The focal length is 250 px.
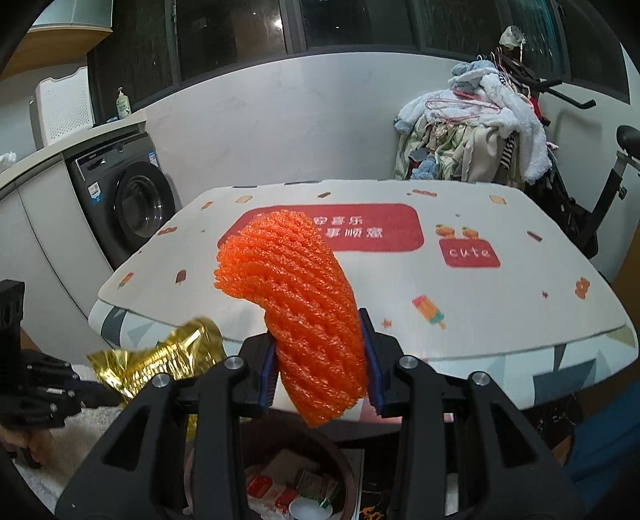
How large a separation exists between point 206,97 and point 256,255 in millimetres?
1347

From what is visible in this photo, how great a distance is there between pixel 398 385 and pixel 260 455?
1.668 feet

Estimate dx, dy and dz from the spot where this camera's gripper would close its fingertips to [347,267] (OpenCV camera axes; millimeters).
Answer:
(38, -20, 221)

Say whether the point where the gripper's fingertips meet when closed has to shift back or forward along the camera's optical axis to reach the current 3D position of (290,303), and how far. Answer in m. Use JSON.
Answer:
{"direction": "back", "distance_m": 0.032}

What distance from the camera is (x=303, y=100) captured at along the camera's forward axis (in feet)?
3.504

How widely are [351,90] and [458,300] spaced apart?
3.910ft

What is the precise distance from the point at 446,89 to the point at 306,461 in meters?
1.653

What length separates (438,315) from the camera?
10.02 inches

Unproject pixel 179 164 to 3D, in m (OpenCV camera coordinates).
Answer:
(-0.829, -0.540, 1.200)

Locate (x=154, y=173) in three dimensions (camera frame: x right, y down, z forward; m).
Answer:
(-0.895, -0.450, 1.055)

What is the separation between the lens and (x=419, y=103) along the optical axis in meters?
0.979

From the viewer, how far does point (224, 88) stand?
0.988 meters

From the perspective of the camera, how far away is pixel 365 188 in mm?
594

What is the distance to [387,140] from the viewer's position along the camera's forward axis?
1.204 meters

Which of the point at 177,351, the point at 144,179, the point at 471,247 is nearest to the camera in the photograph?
the point at 177,351

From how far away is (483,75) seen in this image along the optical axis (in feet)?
2.144

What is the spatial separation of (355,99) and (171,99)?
101.2cm

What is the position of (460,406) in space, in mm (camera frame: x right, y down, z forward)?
(47, 50, 61)

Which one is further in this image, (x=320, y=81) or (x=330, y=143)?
(x=330, y=143)

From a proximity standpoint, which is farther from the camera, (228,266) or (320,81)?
(320,81)

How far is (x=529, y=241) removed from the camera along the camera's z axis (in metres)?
0.328

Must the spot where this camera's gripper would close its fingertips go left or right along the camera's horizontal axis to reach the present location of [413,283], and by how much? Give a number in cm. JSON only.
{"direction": "right", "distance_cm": 11.9}

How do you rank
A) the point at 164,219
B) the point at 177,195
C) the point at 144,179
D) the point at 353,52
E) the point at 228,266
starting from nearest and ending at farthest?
the point at 228,266 < the point at 353,52 < the point at 144,179 < the point at 164,219 < the point at 177,195

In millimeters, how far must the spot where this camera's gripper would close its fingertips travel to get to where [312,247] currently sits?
42

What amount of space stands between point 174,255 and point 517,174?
1103mm

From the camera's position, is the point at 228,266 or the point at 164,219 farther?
the point at 164,219

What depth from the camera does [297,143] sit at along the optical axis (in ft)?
3.944
